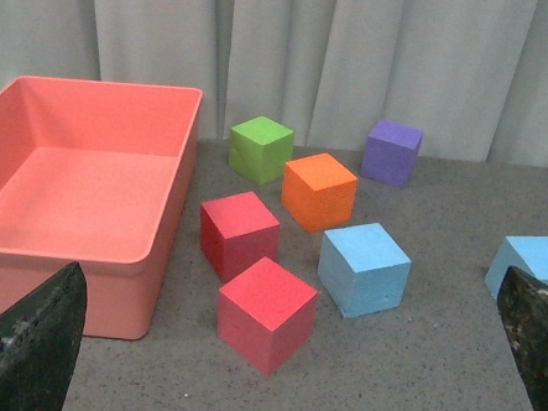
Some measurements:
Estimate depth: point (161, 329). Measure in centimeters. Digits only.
43.5
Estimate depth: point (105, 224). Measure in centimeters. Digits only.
54.2
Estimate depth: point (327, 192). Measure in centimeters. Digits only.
54.1
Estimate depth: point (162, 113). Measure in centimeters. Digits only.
63.6
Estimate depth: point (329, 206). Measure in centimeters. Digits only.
55.7
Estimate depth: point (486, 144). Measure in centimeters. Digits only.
73.5
